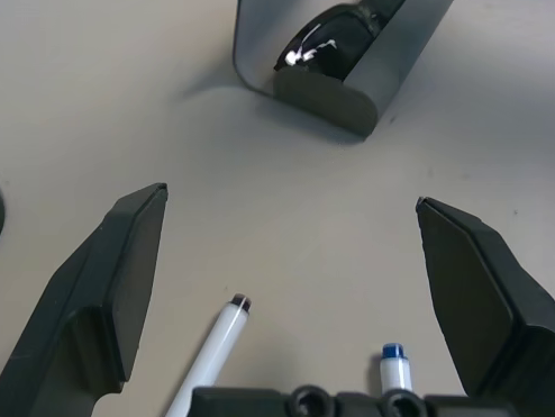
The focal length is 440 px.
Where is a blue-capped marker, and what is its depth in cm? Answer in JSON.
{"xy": [393, 363], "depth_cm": 15.8}
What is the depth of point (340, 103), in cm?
22.7
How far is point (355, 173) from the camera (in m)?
0.222
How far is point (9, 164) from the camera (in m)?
0.226
